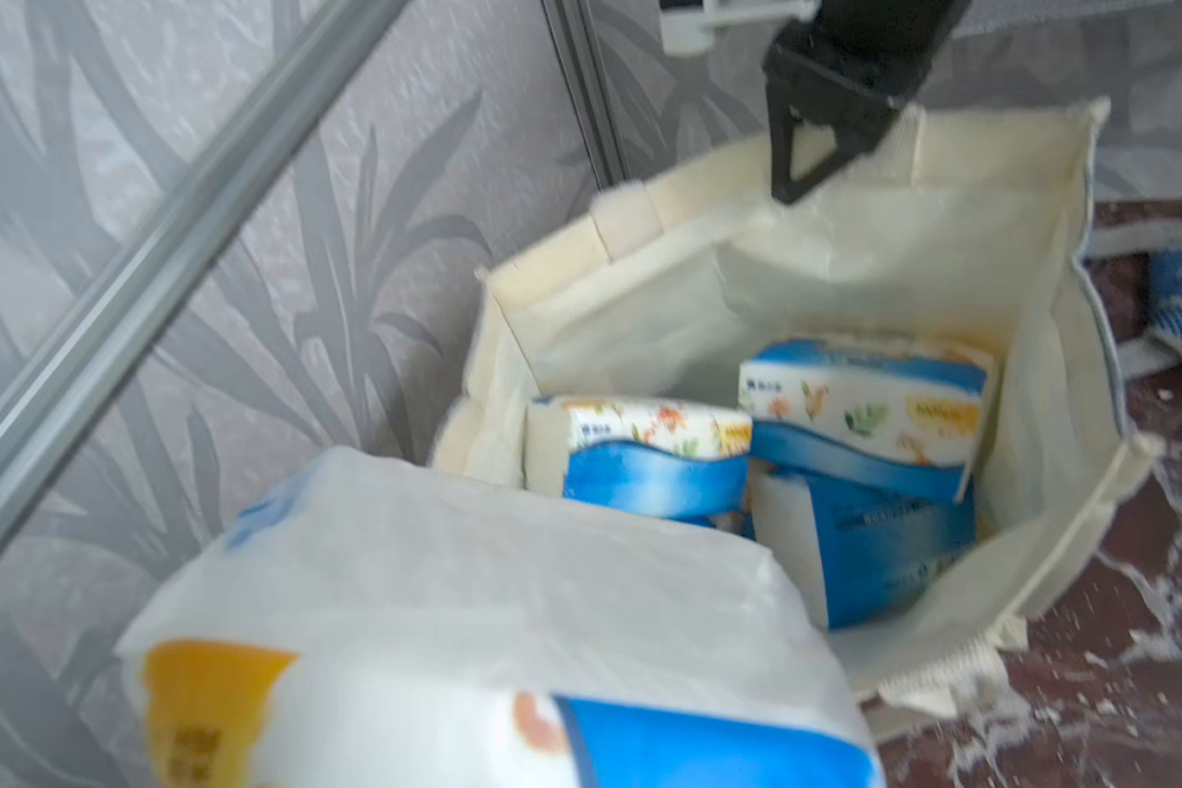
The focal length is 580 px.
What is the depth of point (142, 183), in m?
0.348
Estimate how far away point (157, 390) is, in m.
0.375
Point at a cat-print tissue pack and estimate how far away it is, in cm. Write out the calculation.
Position in the image: (864, 410)
Edges: (844, 479), (876, 337)
Size in pixels = √((876 − 844)² + (479 − 337)²) = 146 px
Physical size ≈ 8.7 cm
Distance from the camera = focal length × physical size ÷ size in pixels = 580 × 8.7 ÷ 146 = 34.6 cm
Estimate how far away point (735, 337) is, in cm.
46.3
